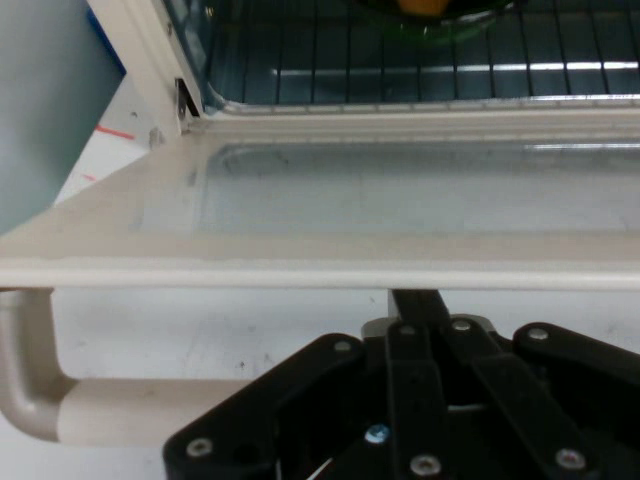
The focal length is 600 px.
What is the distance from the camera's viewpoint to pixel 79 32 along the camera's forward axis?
0.620 metres

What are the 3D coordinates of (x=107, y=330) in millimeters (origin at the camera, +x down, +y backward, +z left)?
(60, -397, 139)

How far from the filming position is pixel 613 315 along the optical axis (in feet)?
1.230

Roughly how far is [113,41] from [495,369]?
0.287 m

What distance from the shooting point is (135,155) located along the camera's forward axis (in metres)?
0.457

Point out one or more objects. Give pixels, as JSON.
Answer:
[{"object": "handle bar", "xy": [130, 410]}]

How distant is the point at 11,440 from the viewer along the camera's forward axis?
0.370 meters

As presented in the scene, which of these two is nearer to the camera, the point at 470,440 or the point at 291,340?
the point at 470,440

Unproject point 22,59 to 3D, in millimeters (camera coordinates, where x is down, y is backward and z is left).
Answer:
(-162, -549, 268)

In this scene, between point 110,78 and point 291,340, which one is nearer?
point 291,340

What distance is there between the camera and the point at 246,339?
0.385 meters

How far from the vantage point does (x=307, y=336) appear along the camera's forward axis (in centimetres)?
38.2

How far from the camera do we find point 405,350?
0.139 metres

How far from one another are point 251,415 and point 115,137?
1.292 feet

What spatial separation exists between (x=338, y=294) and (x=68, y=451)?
0.618 feet

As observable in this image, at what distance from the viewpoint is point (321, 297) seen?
0.394 meters

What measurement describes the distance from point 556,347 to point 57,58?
1.913 feet
